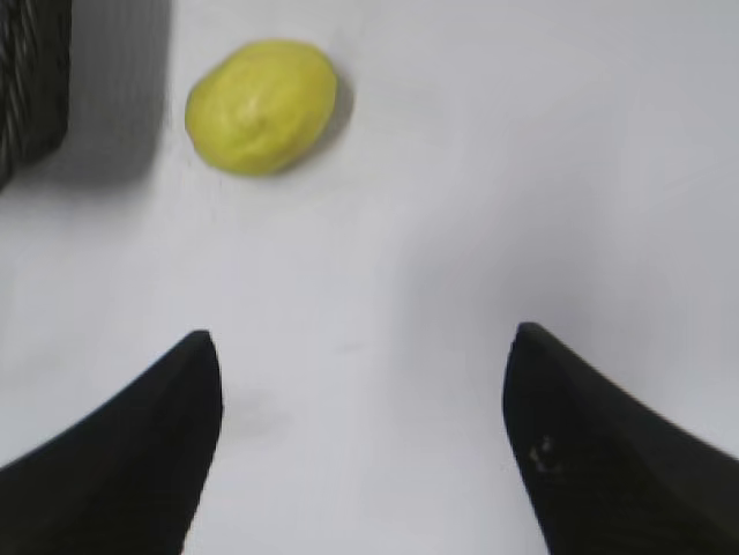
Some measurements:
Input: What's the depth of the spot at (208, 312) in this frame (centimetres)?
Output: The z-distance from the camera to the spot at (208, 312) is 34.1 cm.
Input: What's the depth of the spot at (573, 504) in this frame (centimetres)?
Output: The z-distance from the camera to the spot at (573, 504) is 9.0 cm.
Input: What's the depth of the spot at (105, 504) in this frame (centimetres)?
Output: The z-distance from the camera to the spot at (105, 504) is 7.1 cm.
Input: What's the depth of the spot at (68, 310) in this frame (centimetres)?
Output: The z-distance from the camera to the spot at (68, 310) is 33.7 cm.
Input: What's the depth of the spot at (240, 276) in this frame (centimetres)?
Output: The z-distance from the camera to the spot at (240, 276) is 33.9 cm.
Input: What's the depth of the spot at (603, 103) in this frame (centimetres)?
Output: The z-distance from the camera to the spot at (603, 103) is 33.5 cm.
